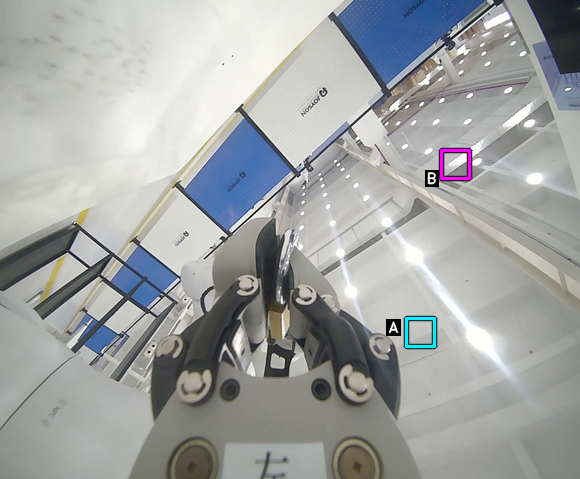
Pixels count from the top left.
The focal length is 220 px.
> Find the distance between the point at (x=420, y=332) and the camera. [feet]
24.9
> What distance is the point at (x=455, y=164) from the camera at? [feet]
27.9
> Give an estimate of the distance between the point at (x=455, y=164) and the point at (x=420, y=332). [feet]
22.3
